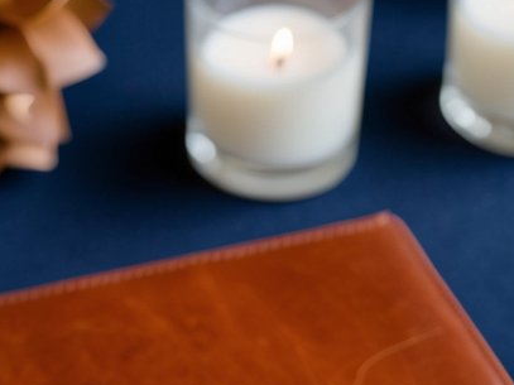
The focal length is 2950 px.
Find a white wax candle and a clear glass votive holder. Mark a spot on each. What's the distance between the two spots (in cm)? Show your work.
White wax candle: at (277, 86), depth ≈ 91.2 cm
Clear glass votive holder: at (274, 63), depth ≈ 91.6 cm
Offset in the image plane ≈ 0.8 cm
Depth offset = 91.6 - 91.2 = 0.4 cm
Distance = sqrt(offset in the image plane^2 + depth offset^2) = sqrt(0.8^2 + 0.4^2) = 0.9 cm
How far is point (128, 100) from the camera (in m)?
0.983
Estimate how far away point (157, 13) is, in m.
1.013
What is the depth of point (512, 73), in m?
0.942
